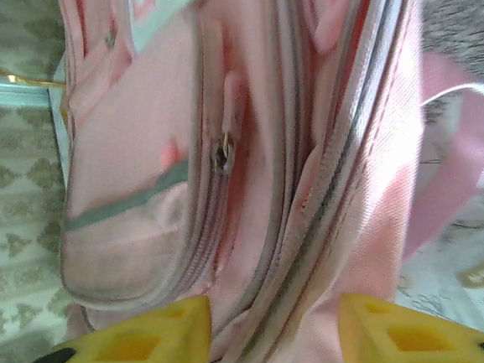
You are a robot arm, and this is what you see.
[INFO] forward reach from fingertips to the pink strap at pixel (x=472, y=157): 6.9 cm.
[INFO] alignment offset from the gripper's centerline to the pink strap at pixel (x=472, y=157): Right: 9.1 cm, up: 2.1 cm.
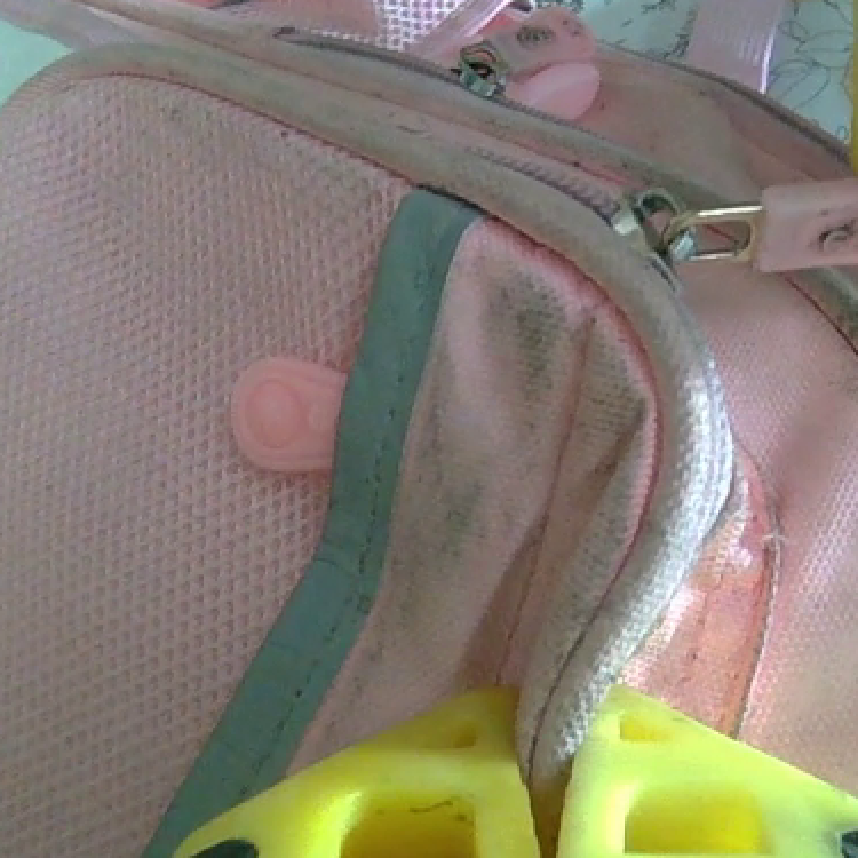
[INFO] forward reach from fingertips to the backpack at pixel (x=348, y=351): 3.0 cm.
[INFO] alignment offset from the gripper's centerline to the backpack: Left: 2.4 cm, up: 3.2 cm.
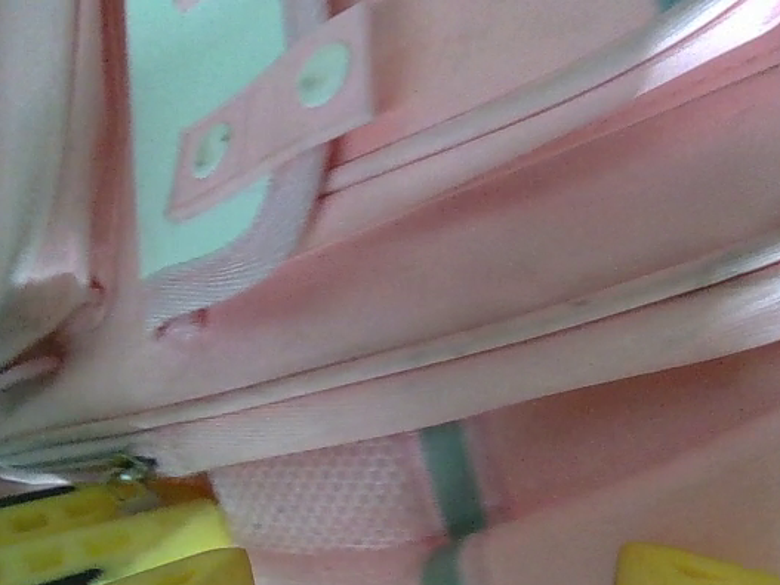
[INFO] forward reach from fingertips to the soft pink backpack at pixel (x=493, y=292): 2.7 cm.
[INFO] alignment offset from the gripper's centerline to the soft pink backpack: Right: 1.1 cm, up: 3.9 cm.
